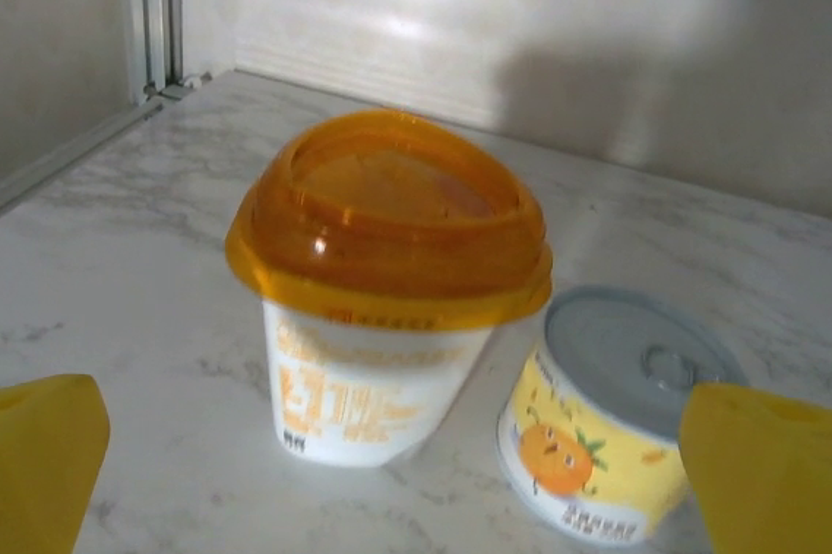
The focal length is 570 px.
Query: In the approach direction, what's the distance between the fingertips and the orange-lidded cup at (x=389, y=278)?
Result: 5.8 cm
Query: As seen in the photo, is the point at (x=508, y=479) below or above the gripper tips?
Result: Below
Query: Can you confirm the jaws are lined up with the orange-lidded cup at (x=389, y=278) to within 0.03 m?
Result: Yes
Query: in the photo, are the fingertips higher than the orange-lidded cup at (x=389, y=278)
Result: No
